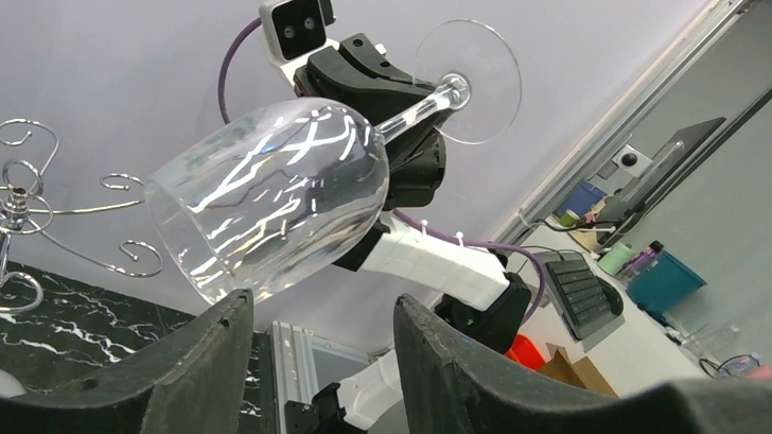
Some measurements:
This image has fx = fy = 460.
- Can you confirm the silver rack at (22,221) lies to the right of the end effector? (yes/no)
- no
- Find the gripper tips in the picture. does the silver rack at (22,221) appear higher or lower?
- higher
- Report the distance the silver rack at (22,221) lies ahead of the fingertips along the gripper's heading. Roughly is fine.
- 0.17 m
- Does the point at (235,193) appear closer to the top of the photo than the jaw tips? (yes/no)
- yes
